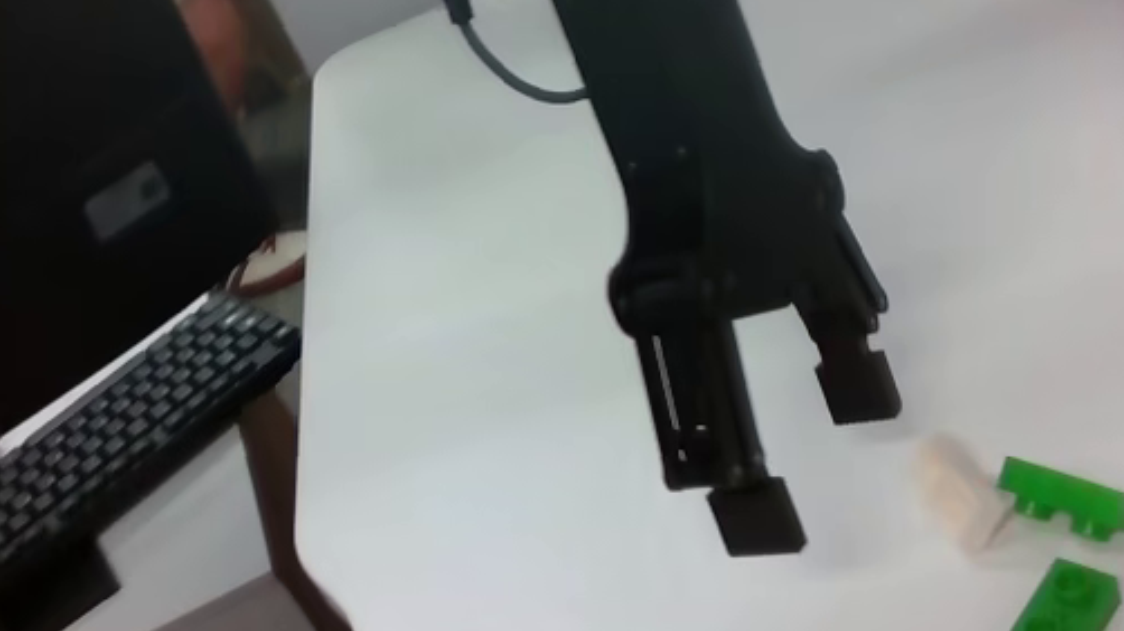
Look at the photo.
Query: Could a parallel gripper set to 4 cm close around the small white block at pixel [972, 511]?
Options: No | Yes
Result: Yes
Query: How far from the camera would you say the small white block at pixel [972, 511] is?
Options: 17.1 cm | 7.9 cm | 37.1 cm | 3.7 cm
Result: 37.1 cm
